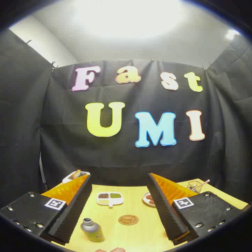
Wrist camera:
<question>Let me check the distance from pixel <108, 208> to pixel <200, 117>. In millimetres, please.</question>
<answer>1022 mm</answer>
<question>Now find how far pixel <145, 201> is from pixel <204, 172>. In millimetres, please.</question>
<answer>683 mm</answer>
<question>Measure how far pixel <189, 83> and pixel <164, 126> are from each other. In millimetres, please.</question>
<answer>599 mm</answer>
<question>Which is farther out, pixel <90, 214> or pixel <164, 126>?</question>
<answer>pixel <164, 126></answer>
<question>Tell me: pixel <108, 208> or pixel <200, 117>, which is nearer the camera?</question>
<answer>pixel <108, 208></answer>
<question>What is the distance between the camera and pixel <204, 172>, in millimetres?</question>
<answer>769 mm</answer>
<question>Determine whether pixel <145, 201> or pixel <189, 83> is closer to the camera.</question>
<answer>pixel <145, 201></answer>
